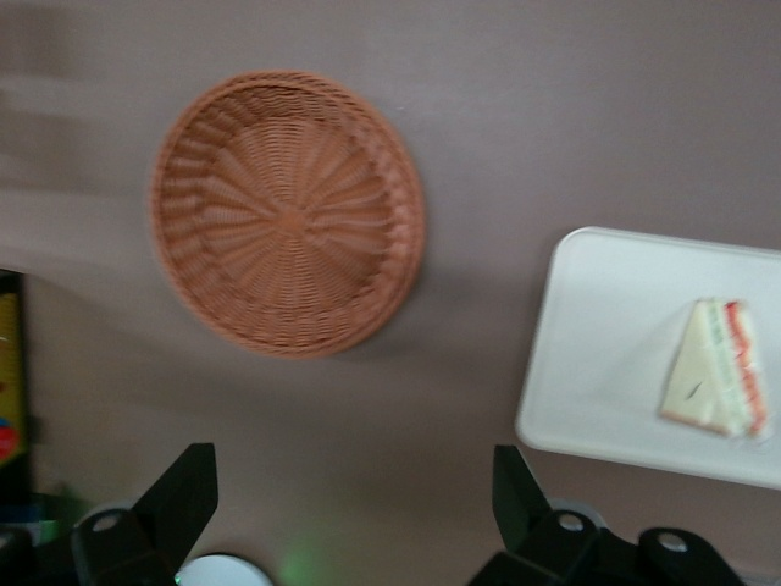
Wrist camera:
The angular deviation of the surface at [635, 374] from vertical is 90 degrees.
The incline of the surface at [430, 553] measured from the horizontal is 0 degrees.
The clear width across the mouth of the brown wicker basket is 27.4 centimeters.
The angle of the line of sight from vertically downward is 15 degrees.
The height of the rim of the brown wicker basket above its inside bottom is 4.9 centimeters.
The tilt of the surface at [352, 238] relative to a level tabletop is 3 degrees.
